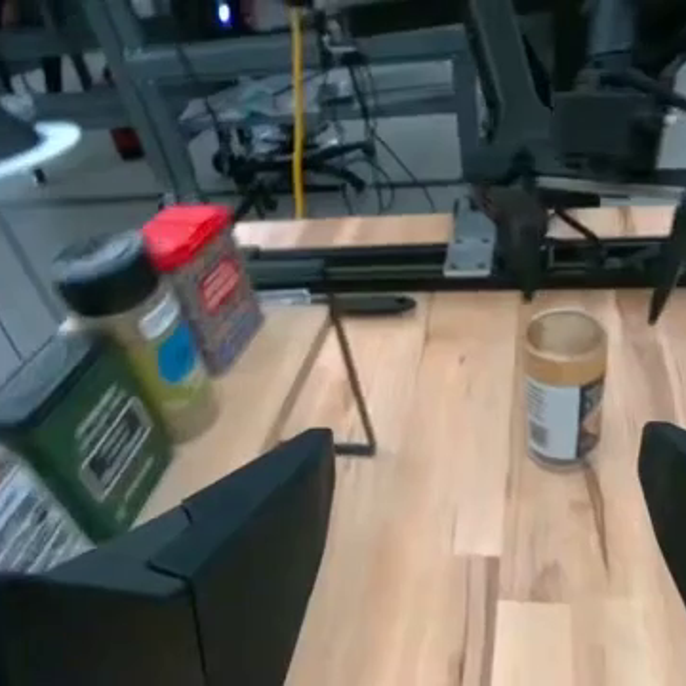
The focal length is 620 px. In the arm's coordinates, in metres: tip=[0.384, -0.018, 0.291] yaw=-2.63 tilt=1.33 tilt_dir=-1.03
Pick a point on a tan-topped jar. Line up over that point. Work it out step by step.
Tan-topped jar: at (564, 387)
Where the gripper would land: below the picture
Error right in the picture ≈ 0.057 m
Error up in the picture ≈ 0.254 m
Picture right, in the arm's axes = (cos(yaw), sin(yaw)) = (cos(-2.63), sin(-2.63)) = (-0.872, -0.490)
Picture up, in the arm's axes = (-sin(yaw), cos(yaw)) = (0.490, -0.872)
Move = error right × picture right + error up × picture up = 0.057 × (-0.872, -0.490) + 0.254 × (0.490, -0.872) = (0.075, -0.249) m
Goal = tip + move = (0.384, -0.018) + (0.075, -0.249) = (0.459, -0.267) m
Length of the move = √(0.075² + (-0.249)²) = 0.260 m
Lined up before moving (within 0.02 m)? 0.260 ≥ 0.02, so no
